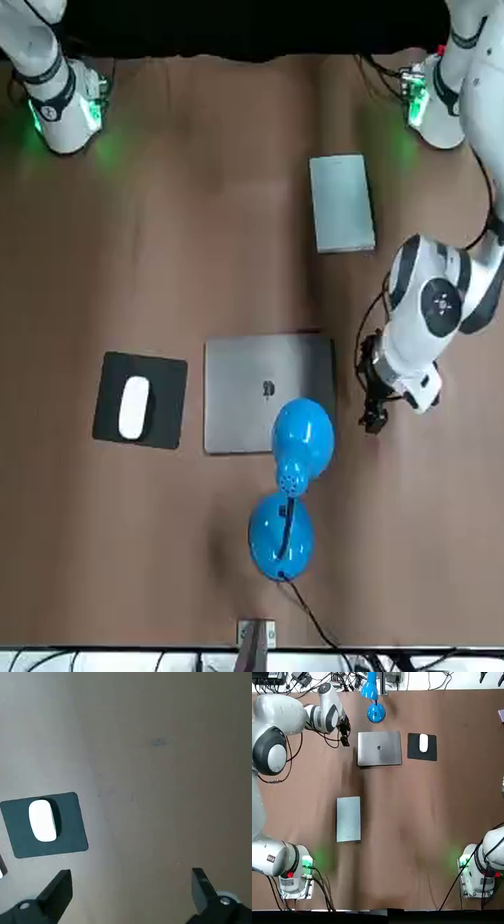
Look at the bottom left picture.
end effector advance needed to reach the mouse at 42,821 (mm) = 356
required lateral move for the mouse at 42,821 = left
